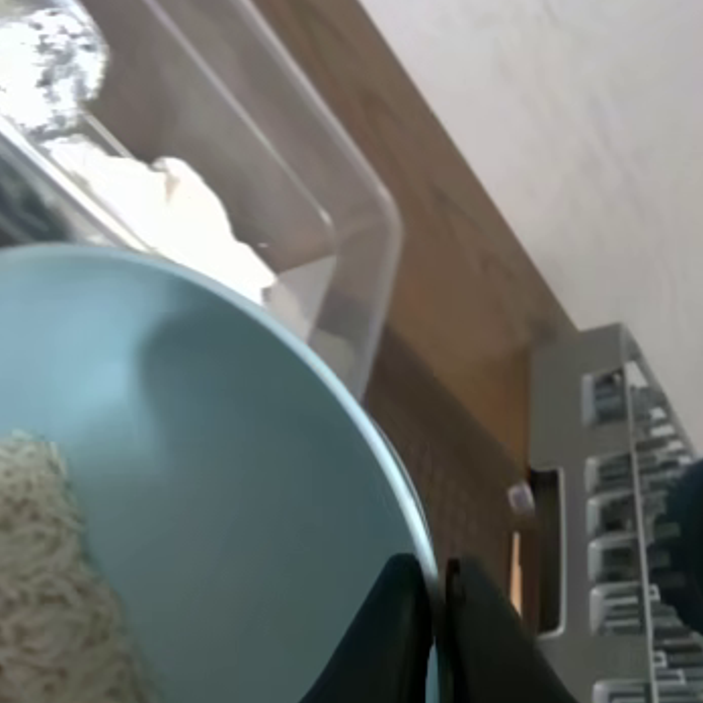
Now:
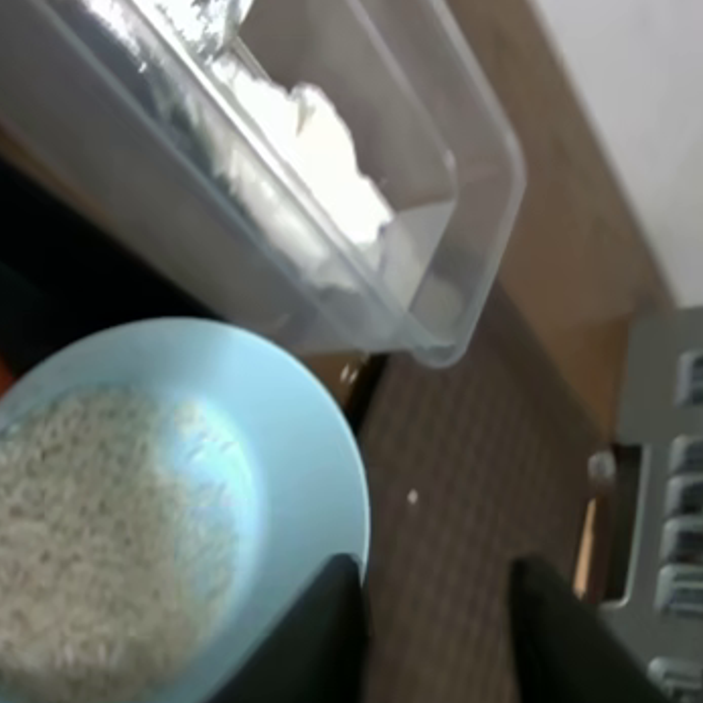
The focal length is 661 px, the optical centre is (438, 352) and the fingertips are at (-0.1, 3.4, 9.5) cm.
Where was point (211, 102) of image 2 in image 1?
[54, 183]
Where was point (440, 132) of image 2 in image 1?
[311, 190]
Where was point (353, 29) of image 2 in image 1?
[214, 99]
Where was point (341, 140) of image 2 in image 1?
[213, 209]
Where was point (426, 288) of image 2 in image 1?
[316, 343]
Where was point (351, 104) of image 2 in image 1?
[220, 173]
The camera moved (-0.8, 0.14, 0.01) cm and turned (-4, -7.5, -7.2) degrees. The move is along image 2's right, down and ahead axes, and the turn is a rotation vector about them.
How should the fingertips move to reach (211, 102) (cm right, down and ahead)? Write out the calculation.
Match in image 1: (54, 183)
Lens distortion: small
Without the rotation = (54, 183) rotated by (4, 7.5, 7.2) degrees = (180, 105)
Shift in x = 180 - 211 = -31 px
Pixels from centre = 180 - 438 = -258 px
Depth = (focal length × move right - pixels from centre × move ahead) / shift = (661 × (-0.8) - (-258) × 0.01) / (-31) = (-528.8 - (-2.58)) / (-31) = -526.22 / (-31) = 17.0 cm
Right of the camera = (x - centre x) × depth / focal length = (211 - 438) × 17.0 / 661 = -5.8 cm
Down from the camera = (y - centre y) × depth / focal length = (102 - 352) × 17.0 / 661 = -6.4 cm
From the fingertips = (right, down, depth) - fingertips = (-5.8, -6.4, 17.0) - (-0.1, 3.4, 9.5) = (-5.7, -9.8, 7.5) cm
Between the fingers? no
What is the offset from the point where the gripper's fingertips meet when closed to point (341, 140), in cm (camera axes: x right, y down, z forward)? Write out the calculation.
Match in image 1: (213, 209)
Lens distortion: small
Without the rotation = (213, 209) rotated by (4, 7.5, 7.2) degrees = (324, 144)
Shift in x = 324 - 341 = -17 px
Pixels from centre = 324 - 438 = -114 px
Depth = (focal length × move right - pixels from centre × move ahead) / shift = (661 × (-0.8) - (-114) × 0.01) / (-17) = (-528.8 - (-1.14)) / (-17) = -527.66 / (-17) = 31.0 cm
Right of the camera = (x - centre x) × depth / focal length = (341 - 438) × 31.0 / 661 = -4.5 cm
Down from the camera = (y - centre y) × depth / focal length = (140 - 352) × 31.0 / 661 = -9.9 cm
From the fingertips = (right, down, depth) - fingertips = (-4.5, -9.9, 31.0) - (-0.1, 3.4, 9.5) = (-4.4, -13.3, 21.5) cm
Between the fingers? no
